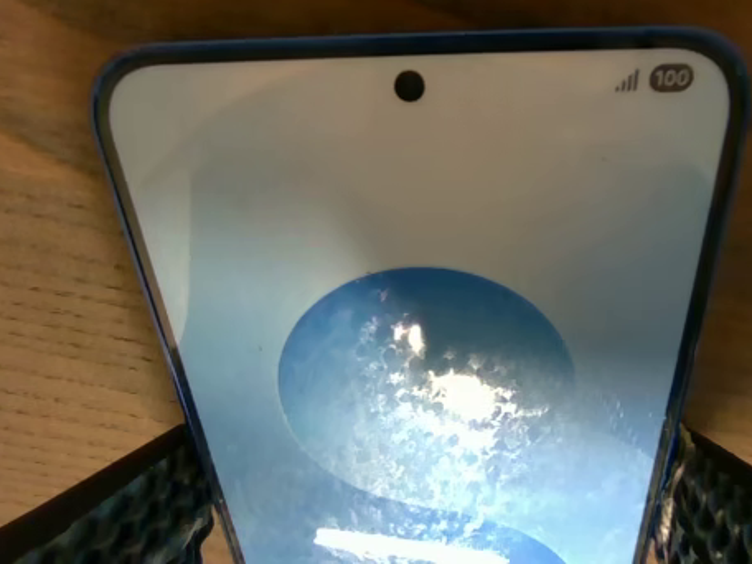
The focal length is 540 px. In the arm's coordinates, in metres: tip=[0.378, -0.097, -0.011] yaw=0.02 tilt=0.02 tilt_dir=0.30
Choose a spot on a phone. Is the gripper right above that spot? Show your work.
Phone: at (424, 203)
Where the gripper would land: (429, 457)
Gap right in the picture ≈ -0.001 m
Gap up in the picture ≈ 0.050 m
Picture right, in the arm's axes = (cos(yaw), sin(yaw)) = (cos(0.02), sin(0.02)) = (1.000, 0.020)
Picture up, in the arm's axes = (-sin(yaw), cos(yaw)) = (-0.020, 1.000)
Move = gap right × picture right + gap up × picture up = -0.001 × (1.000, 0.020) + 0.050 × (-0.020, 1.000) = (-0.002, 0.050) m
New position = tip + move = (0.378, -0.097) + (-0.002, 0.050) = (0.376, -0.047) m
Length of the move = √((-0.002)² + 0.050²) = 0.050 m
Lined up (within 0.02 m)? 0.050 ≥ 0.02, so no
